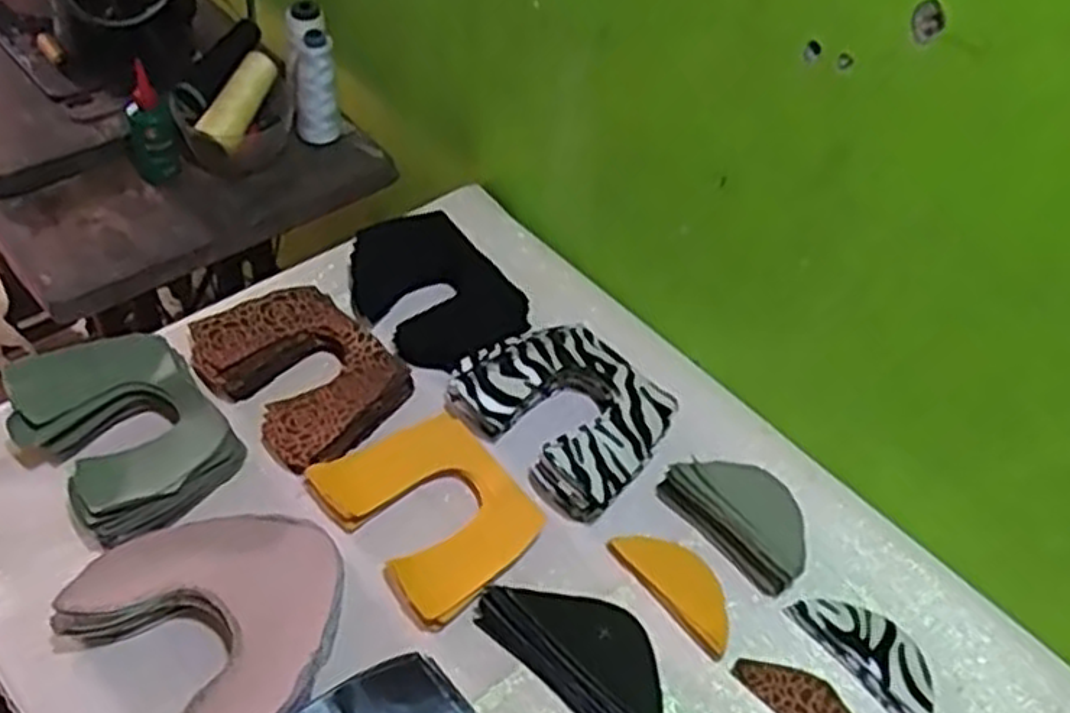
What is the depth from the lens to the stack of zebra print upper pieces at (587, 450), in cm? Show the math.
Opposite edges: (464, 358), (622, 494)
Physical span across the line of sight ≈ 16.7 cm
Apparent span = √((622 - 464)² + (494 - 358)²) = 208 px
Focal length ≈ 940 px
Distance from the camera = focal length · physical span / apparent span = 940 · 16.7 / 208 = 75.5 cm
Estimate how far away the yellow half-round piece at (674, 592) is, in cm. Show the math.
Opposite edges: (611, 539), (723, 656)
Physical span across the line of sight ≈ 11.9 cm
Apparent span = √((723 - 611)² + (656 - 539)²) = 162 px
Distance from the camera = focal length · physical span / apparent span = 940 · 11.9 / 162 = 69.0 cm
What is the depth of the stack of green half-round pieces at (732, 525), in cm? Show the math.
Opposite edges: (675, 463), (799, 577)
Physical span across the line of sight ≈ 12.8 cm
Apparent span = √((799 - 675)² + (577 - 463)²) = 168 px
Distance from the camera = focal length · physical span / apparent span = 940 · 12.8 / 168 = 71.6 cm
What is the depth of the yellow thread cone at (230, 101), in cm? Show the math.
Opposite edges: (273, 59), (212, 142)
Physical span across the line of sight ≈ 10.3 cm
Apparent span = √((273 - 212)² + (142 - 59)²) = 103 px
Distance from the camera = focal length · physical span / apparent span = 940 · 10.3 / 103 = 94.0 cm
